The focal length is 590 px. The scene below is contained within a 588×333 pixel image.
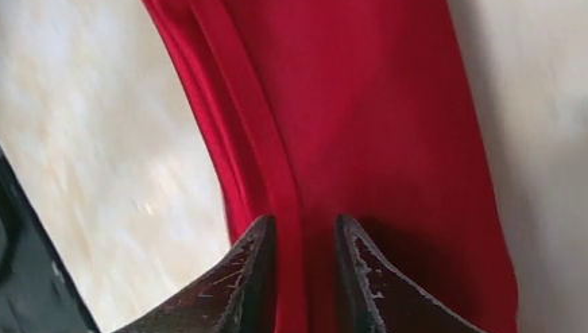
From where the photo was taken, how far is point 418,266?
0.493ft

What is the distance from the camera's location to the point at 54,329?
12.62 inches

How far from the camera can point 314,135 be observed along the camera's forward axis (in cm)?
16.5

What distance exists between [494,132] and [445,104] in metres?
0.013

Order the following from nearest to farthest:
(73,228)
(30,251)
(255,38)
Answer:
(255,38), (73,228), (30,251)

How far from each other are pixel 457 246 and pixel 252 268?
6.1cm

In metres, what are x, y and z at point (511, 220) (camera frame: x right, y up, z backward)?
(0.052, -0.013, -0.138)

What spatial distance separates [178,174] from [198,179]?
12mm

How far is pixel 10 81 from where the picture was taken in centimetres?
31.9

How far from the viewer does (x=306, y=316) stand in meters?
0.173

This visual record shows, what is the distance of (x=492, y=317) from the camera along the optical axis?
13.9 cm

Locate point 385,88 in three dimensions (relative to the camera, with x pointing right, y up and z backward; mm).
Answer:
(23, 20, -148)

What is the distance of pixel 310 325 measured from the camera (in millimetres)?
173

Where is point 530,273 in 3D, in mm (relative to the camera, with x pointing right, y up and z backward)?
(56, -25, -137)

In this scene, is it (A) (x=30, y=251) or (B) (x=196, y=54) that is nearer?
(B) (x=196, y=54)

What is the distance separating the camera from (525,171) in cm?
13.4

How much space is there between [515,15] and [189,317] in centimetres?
9.7

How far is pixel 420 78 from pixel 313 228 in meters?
0.055

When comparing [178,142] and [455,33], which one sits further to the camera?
[178,142]

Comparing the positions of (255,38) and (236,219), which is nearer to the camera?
(255,38)

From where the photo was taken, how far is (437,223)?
0.145m

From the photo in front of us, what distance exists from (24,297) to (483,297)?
0.287 meters

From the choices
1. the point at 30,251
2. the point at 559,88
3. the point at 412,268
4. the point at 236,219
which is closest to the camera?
the point at 559,88
